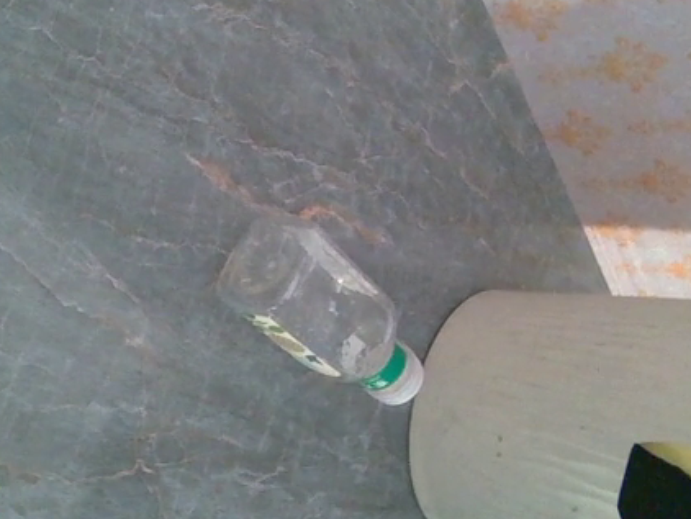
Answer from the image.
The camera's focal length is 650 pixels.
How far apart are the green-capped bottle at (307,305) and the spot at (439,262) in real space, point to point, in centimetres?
21.8
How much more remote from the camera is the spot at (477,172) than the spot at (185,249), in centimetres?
22.2
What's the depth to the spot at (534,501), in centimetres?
44.6
